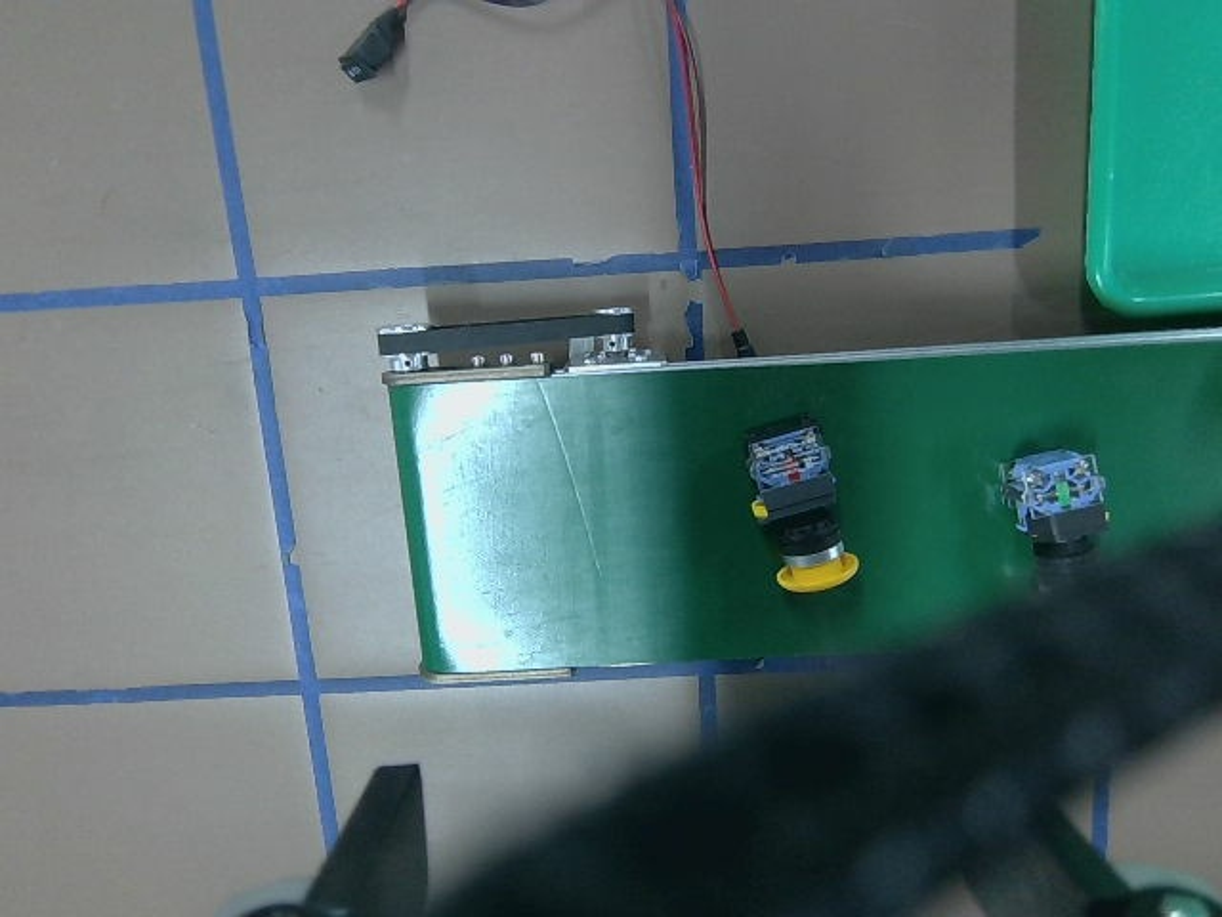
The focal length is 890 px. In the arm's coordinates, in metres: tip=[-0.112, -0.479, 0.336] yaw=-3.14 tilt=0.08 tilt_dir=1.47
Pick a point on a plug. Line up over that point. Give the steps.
Plug: at (384, 33)
Spot straight below the gripper: (650, 469)
Gap right in the picture ≈ -0.128 m
Gap up in the picture ≈ 0.211 m
Picture right, in the arm's axes = (cos(yaw), sin(yaw)) = (cos(-3.14), sin(-3.14)) = (-1.000, -0.002)
Picture up, in the arm's axes = (-sin(yaw), cos(yaw)) = (0.002, -1.000)
Move = gap right × picture right + gap up × picture up = -0.128 × (-1.000, -0.002) + 0.211 × (0.002, -1.000) = (0.128, -0.211) m
New position = tip + move = (-0.112, -0.479) + (0.128, -0.211) = (0.016, -0.690) m
Length of the move = √(0.128² + (-0.211)²) = 0.247 m
Lined up to begin with (within 0.02 m)? 0.247 ≥ 0.02, so no
